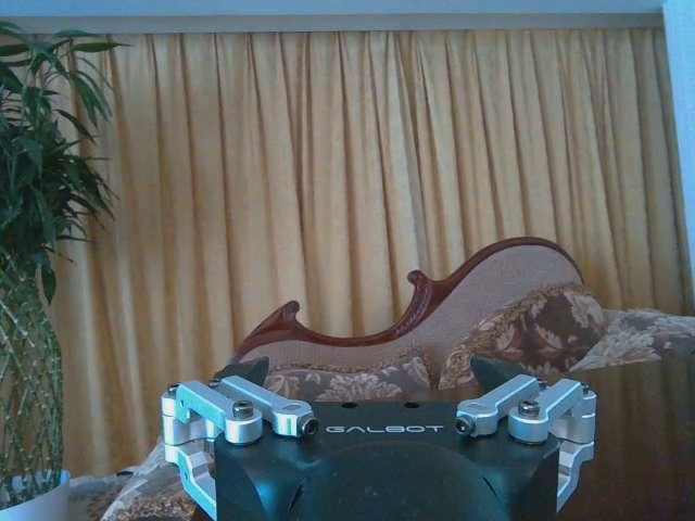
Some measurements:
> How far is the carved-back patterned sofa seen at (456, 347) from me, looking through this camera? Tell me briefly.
The carved-back patterned sofa seen at (456, 347) lies at roughly 167.2 cm from the camera.
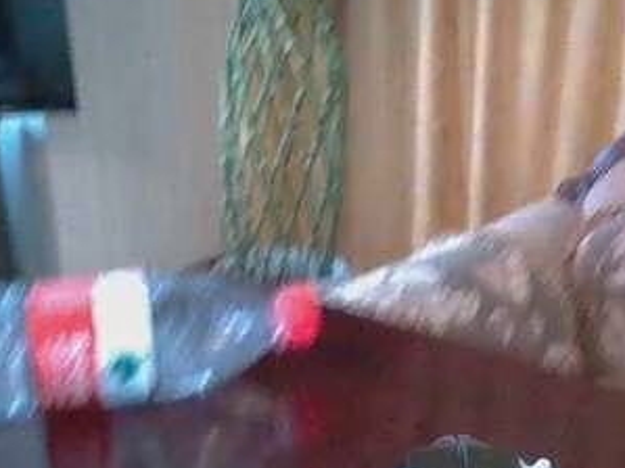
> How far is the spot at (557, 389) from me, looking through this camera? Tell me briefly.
The spot at (557, 389) lies at roughly 42.5 cm from the camera.
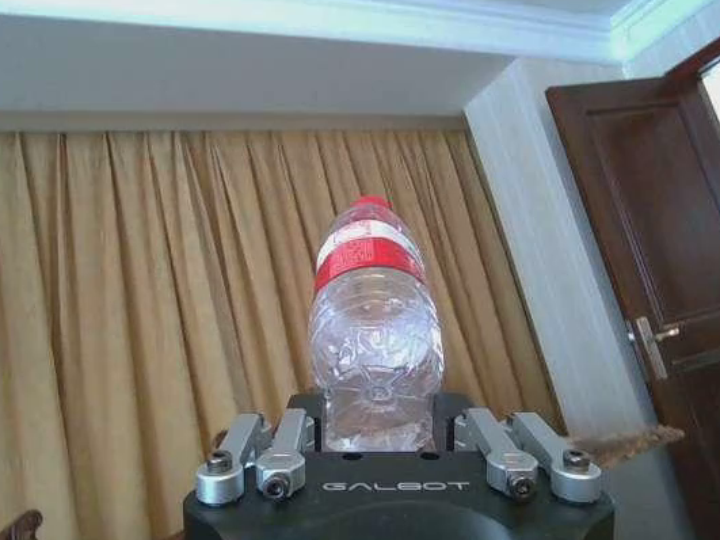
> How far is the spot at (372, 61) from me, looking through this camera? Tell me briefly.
The spot at (372, 61) lies at roughly 220.6 cm from the camera.
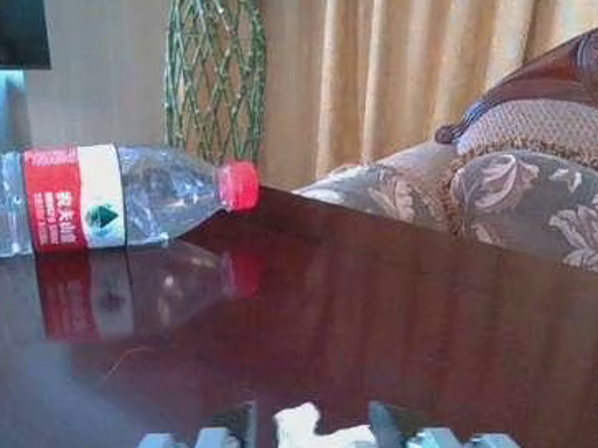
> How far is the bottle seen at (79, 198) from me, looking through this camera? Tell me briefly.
The bottle seen at (79, 198) lies at roughly 38.2 cm from the camera.
